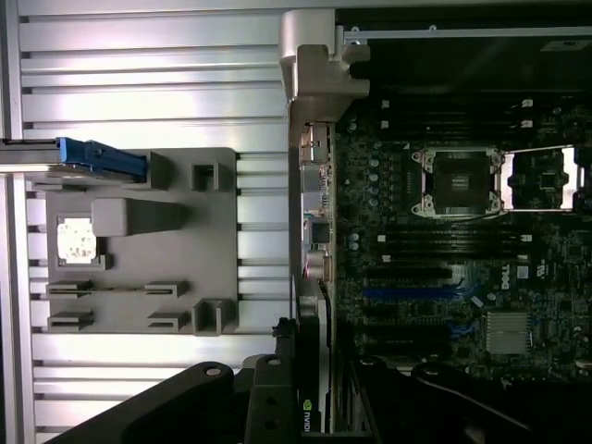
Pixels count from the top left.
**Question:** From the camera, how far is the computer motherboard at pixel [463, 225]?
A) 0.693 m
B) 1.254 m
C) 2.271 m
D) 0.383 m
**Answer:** D

